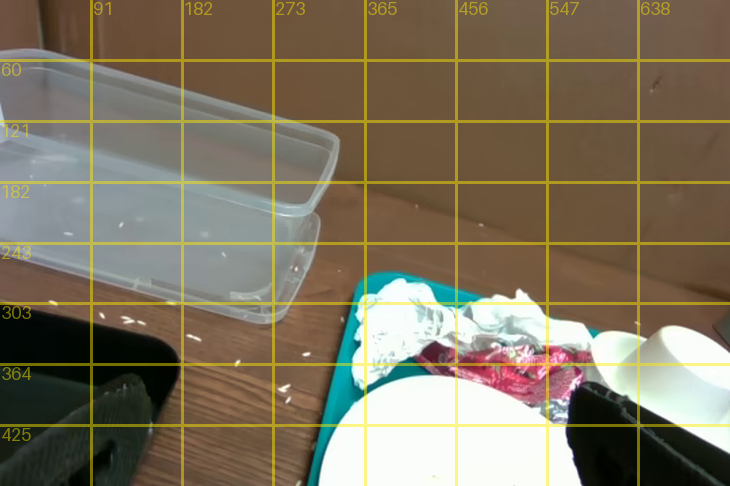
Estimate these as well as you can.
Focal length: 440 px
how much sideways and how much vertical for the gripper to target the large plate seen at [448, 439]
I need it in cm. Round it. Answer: I'd say 6 centimetres to the right and 17 centimetres down.
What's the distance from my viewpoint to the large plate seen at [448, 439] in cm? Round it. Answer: I'd say 28 centimetres.
